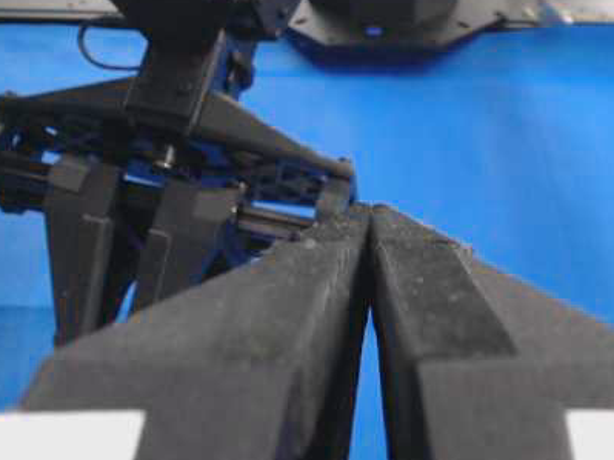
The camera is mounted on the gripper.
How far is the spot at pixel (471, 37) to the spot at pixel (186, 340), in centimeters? 73.0 cm
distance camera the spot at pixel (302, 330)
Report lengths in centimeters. 7.1 cm
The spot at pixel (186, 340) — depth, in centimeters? 6.8 cm
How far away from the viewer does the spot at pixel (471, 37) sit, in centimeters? 76.6 cm
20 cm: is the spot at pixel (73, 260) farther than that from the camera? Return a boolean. true
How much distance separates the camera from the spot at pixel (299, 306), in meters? 0.077 m
